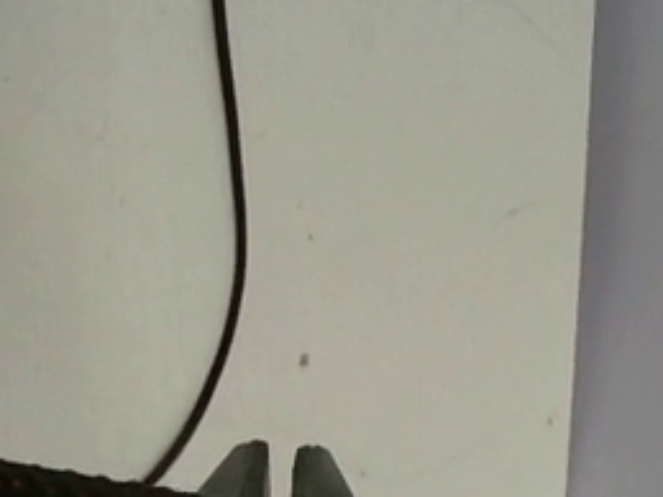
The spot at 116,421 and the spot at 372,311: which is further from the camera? The spot at 372,311.
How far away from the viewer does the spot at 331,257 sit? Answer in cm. 45.6 cm.
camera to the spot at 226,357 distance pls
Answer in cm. 42.1 cm.
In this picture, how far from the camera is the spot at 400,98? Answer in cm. 47.7 cm.
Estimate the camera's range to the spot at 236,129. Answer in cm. 41.5 cm.
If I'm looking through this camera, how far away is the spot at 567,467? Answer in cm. 60.5 cm.
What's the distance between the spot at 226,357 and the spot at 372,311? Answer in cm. 8.7 cm.
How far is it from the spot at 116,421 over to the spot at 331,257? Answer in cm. 12.6 cm.
